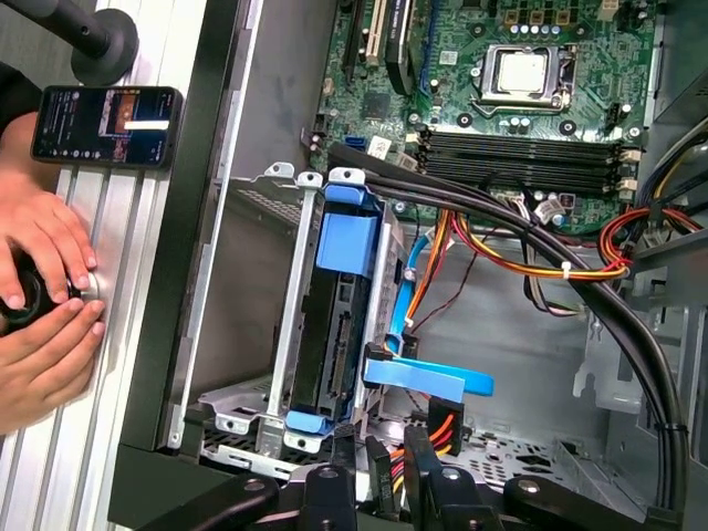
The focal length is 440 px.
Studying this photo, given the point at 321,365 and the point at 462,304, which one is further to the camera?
the point at 462,304

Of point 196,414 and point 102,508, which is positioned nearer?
point 196,414

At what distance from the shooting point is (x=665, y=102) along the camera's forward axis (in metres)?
0.302

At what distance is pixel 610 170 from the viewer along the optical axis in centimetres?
30.5

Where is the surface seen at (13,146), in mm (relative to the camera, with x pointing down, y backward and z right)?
(-130, -452, -356)

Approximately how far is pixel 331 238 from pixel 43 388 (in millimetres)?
337

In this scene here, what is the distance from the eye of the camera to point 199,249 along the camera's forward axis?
205 millimetres

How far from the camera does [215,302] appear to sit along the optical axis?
0.255 m

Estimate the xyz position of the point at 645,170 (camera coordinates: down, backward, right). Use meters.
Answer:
(-0.073, -0.314, 0.211)

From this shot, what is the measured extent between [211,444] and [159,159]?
294mm

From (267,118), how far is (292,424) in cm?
19.7

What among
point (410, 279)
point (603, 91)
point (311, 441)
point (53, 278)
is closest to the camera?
point (311, 441)

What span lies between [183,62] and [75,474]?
402mm

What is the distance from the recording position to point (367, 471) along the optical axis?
17.5 cm

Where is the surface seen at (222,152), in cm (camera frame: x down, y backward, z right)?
(-5.7, -20.9, -6.3)

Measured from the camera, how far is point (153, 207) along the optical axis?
0.417 m

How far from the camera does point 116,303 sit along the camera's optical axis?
1.358ft

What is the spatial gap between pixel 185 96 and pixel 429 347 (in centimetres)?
32.9

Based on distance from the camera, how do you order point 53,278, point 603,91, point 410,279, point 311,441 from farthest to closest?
point 53,278
point 603,91
point 410,279
point 311,441

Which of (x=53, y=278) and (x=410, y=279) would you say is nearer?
(x=410, y=279)

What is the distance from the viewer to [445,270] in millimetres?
347

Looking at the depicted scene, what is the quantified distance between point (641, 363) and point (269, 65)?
0.888 ft

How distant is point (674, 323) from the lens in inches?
11.46
